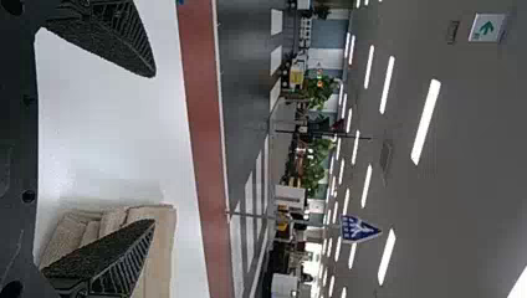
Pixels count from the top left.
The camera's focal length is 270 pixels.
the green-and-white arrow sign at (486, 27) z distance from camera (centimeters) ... 237.3
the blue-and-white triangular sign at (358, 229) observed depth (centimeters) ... 326.7
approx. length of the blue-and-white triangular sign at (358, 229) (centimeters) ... 44.4
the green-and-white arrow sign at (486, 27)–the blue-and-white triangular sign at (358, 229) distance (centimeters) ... 239.4
